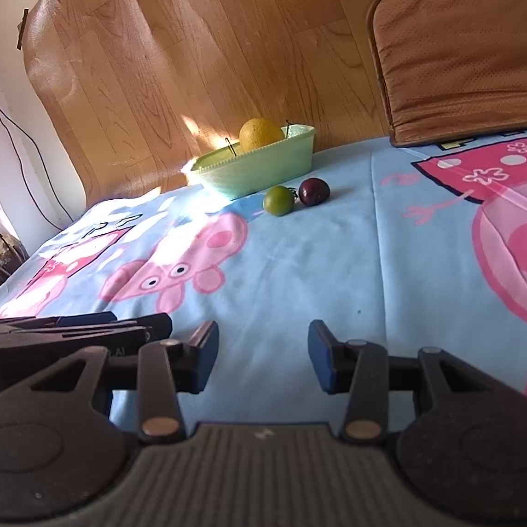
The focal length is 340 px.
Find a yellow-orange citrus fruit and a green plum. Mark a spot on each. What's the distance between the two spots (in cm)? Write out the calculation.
Yellow-orange citrus fruit: at (262, 134), depth ≈ 44.0 cm
Green plum: at (278, 200), depth ≈ 32.7 cm
Offset in the image plane ≈ 10.7 cm
Depth offset = 44.0 - 32.7 = 11.3 cm
Total distance = √(offset in the image plane² + depth offset²) = √(10.7² + 11.3²) = 15.6 cm
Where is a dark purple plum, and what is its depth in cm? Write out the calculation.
Location: (314, 191)
Opposite edges: (298, 195), (329, 187)
Size in pixels = √((329 - 298)² + (195 - 187)²) = 32 px
Real size ≈ 3.1 cm
Depth = focal length · real size / size in pixels = 340 · 3.1 / 32 = 32.9 cm
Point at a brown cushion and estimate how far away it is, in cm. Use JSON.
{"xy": [486, 62], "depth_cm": 40.1}
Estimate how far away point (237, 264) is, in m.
0.281
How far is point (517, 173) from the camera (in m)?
0.237
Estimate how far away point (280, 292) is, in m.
0.227
